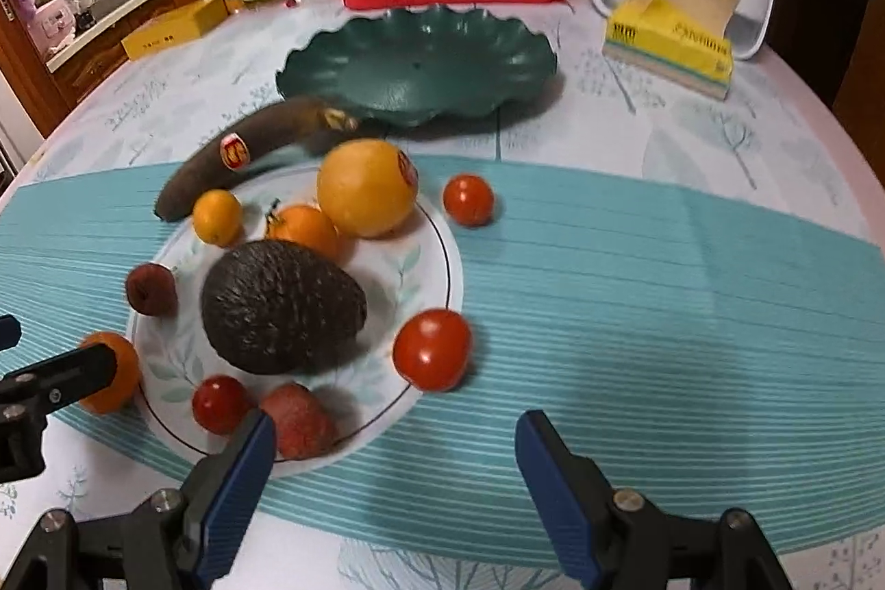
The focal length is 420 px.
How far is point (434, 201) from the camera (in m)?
0.243
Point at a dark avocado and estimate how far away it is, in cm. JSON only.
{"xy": [277, 305], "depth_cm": 15.7}
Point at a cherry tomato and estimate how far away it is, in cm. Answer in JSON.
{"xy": [433, 345], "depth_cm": 16.6}
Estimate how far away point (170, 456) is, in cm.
17.8
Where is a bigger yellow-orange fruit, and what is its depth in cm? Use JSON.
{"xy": [365, 181], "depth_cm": 20.0}
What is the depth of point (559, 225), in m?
0.223
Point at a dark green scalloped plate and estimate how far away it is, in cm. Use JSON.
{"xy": [399, 66], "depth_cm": 33.2}
